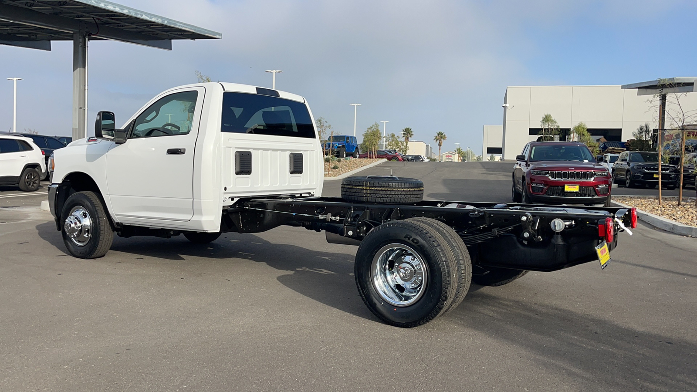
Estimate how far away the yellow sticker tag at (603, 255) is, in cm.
422.3
